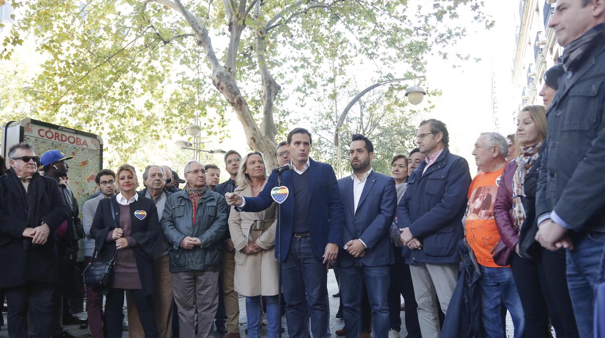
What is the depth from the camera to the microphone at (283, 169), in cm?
473.0
